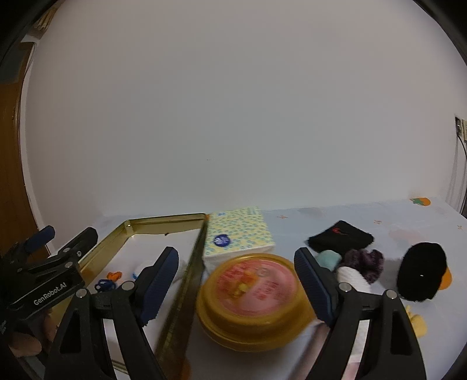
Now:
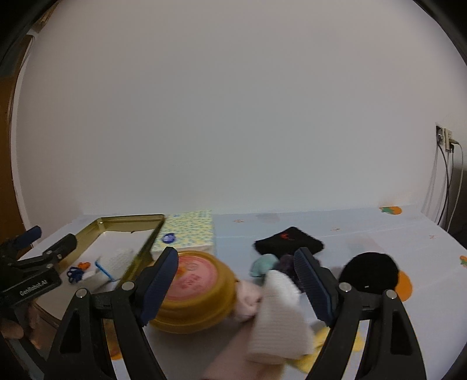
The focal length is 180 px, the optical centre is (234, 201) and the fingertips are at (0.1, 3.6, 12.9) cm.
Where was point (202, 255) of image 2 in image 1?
[269, 258]
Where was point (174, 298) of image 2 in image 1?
[251, 313]
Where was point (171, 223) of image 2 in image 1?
[218, 223]
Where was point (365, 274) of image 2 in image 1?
[420, 264]
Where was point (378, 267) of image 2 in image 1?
[430, 256]
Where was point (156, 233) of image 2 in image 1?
[203, 235]
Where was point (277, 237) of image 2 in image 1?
[329, 232]
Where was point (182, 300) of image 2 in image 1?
[264, 314]
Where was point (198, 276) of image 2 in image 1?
[274, 282]
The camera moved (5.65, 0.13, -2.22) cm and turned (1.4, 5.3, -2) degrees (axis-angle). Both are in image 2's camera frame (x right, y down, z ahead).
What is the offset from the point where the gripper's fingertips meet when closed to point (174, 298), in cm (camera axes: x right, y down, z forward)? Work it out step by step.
Same point in image 1: (251, 313)
Lens distortion: too large to triangulate
Estimated depth ≈ 13.8 cm
Right of the camera ≈ -5.4 cm
Down from the camera ≈ 8.7 cm
From the fingertips = (right, down, depth) - fingertips = (-5.4, 8.7, 13.8) - (0.1, 3.6, 12.9) = (-5.5, 5.1, 0.9) cm
Is that point where the fingertips would close? no
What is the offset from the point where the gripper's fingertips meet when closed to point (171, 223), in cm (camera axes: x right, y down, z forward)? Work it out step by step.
Same point in image 1: (218, 223)
Lens distortion: too large to triangulate
Estimated depth ≈ 29.1 cm
Right of the camera ≈ -10.9 cm
Down from the camera ≈ 3.8 cm
From the fingertips = (right, down, depth) - fingertips = (-10.9, 3.8, 29.1) - (0.1, 3.6, 12.9) = (-11.0, 0.2, 16.2) cm
Is that point where the fingertips would close? no
